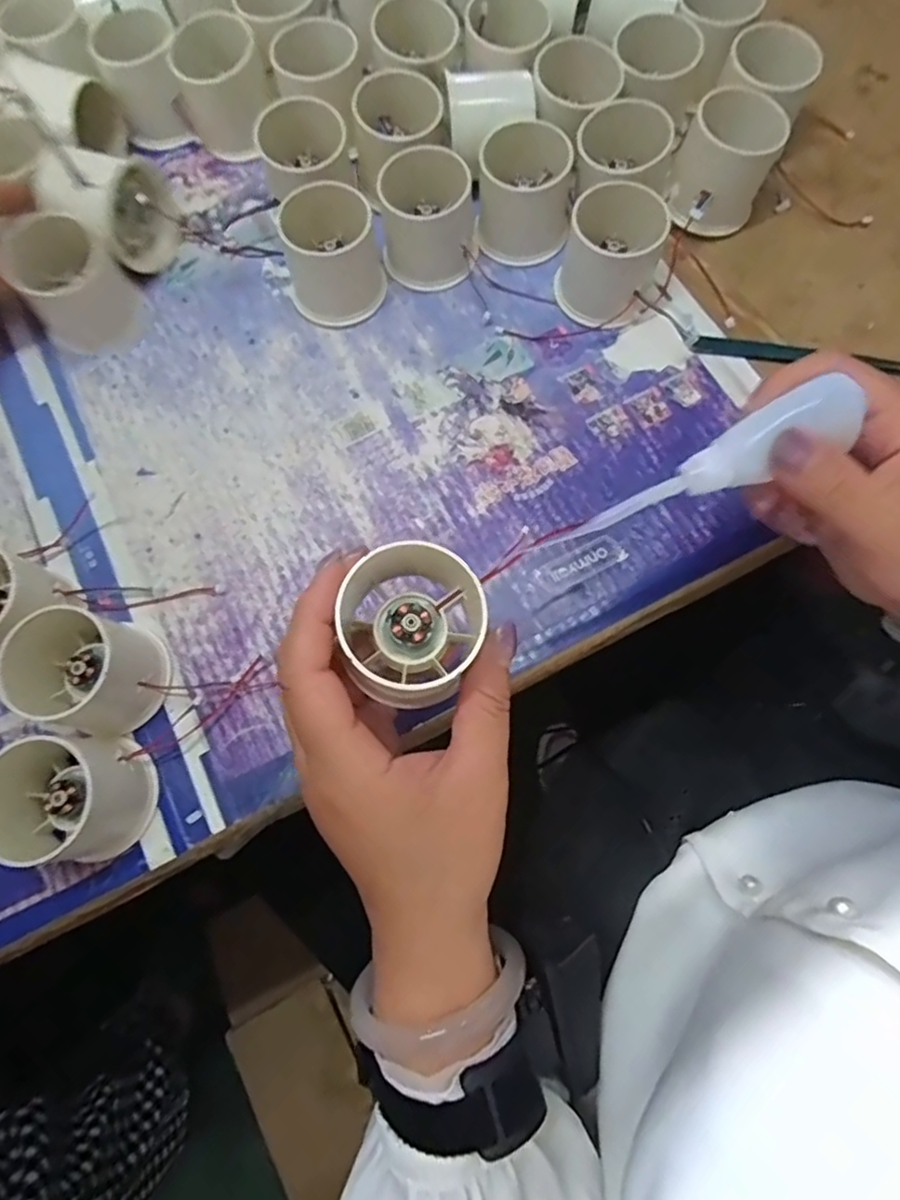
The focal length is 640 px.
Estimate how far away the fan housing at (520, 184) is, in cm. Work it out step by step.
Edge pixels: (527, 120), (524, 267)
True span ≈ 8.4 cm
Span in the image = √((527 - 524)² + (267 - 120)²) = 147 px
Depth = focal length × true span / span in the image = 640 × 8.4 / 147 = 36.6 cm
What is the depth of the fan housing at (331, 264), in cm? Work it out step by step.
Edge pixels: (317, 181), (349, 327)
True span ≈ 8.6 cm
Span in the image = √((349 - 317)² + (327 - 181)²) = 149 px
Depth = focal length × true span / span in the image = 640 × 8.6 / 149 = 36.9 cm
